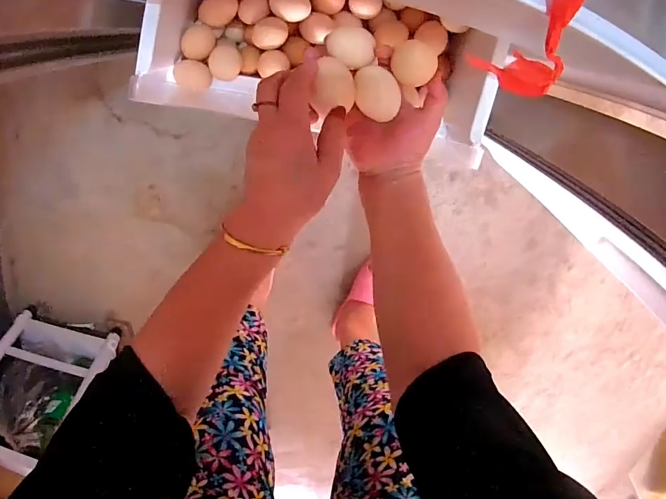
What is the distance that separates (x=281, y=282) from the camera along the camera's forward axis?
956 mm

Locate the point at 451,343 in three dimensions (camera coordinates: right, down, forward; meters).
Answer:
(0.101, 0.080, 0.351)

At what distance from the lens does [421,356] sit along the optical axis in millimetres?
354

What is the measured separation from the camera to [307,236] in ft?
2.94

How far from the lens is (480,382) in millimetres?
328

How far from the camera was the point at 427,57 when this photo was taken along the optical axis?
0.50 m

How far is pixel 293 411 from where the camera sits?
1.09 metres

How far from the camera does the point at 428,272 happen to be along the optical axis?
0.37 metres

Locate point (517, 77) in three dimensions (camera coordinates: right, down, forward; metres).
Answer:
(0.118, -0.108, 0.238)

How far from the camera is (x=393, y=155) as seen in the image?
40.4 cm

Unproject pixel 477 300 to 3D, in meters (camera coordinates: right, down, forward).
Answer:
(0.335, 0.118, 0.955)

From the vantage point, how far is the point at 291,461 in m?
1.18
